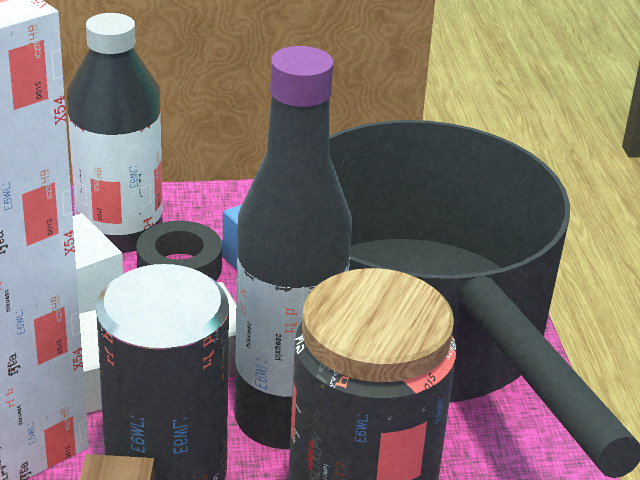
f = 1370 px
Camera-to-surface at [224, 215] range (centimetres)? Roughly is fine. 90cm.
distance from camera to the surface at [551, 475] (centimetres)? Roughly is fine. 77cm.
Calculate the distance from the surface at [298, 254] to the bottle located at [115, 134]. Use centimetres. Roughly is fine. 22cm.
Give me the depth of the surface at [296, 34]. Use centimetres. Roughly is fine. 122cm.
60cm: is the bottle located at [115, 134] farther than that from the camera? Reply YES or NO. YES.
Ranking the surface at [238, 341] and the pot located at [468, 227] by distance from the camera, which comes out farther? The pot located at [468, 227].
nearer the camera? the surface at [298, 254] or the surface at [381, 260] The surface at [298, 254].
